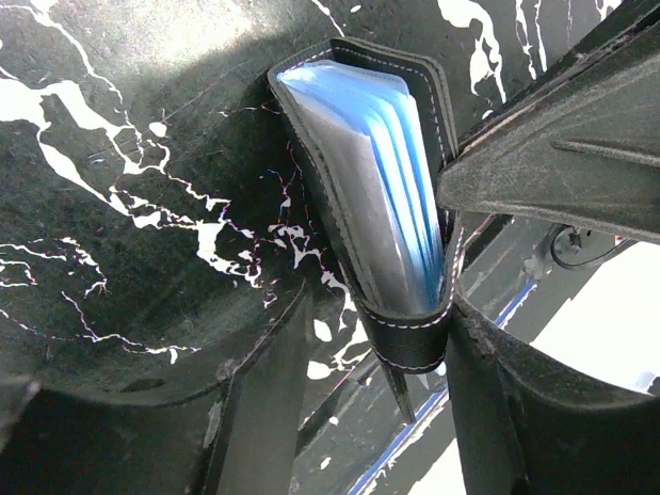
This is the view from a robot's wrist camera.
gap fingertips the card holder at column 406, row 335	2.8 cm
